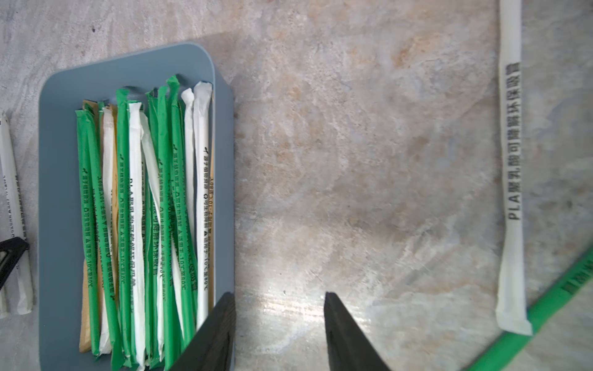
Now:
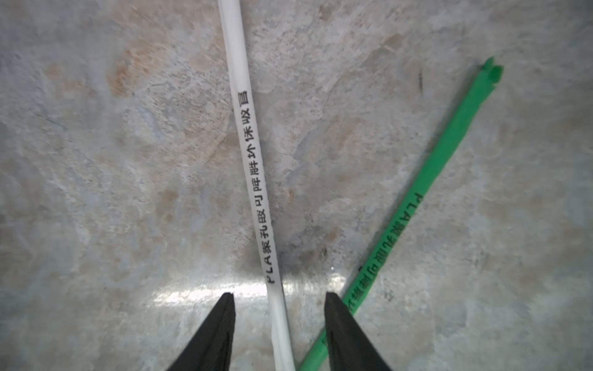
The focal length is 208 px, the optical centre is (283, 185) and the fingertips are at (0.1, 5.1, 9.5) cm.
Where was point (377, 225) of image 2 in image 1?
out of view
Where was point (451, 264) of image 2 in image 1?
out of view
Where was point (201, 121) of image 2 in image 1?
[462, 86]
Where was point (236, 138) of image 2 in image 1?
[492, 100]
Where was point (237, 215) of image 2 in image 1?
[480, 162]
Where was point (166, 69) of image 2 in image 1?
[440, 50]
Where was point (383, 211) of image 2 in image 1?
out of view
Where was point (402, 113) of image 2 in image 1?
out of view
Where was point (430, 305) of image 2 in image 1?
out of view
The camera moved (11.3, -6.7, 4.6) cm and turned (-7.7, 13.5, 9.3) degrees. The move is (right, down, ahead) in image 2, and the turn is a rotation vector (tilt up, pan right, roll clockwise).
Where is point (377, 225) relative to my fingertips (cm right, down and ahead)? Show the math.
Match in image 1: out of view, so can't triangulate
Depth ≈ 11.0 cm
Right of the camera = (x − centre x) × depth ÷ focal length = (377 − 283) × 11.0 ÷ 208 = 5.0 cm
Down from the camera = (y − centre y) × depth ÷ focal length = (225 − 185) × 11.0 ÷ 208 = 2.1 cm
Offset = (right, down, depth) − fingertips = (5.0, 2.1, 11.0) − (0.1, 5.1, 9.5) = (4.9, -3.0, 1.5) cm
If I closed now, would that point be between the fingertips? no
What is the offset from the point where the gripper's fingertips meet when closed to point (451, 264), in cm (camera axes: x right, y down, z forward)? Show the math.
Match in image 1: out of view, so can't triangulate
Depth ≈ 11.2 cm
Right of the camera ≈ 9.1 cm
Down from the camera ≈ 4.0 cm
Offset = (right, down, depth) − fingertips = (9.1, 4.0, 11.2) − (0.1, 5.1, 9.5) = (9.0, -1.1, 1.7) cm
If I closed now, would that point be between the fingertips? no
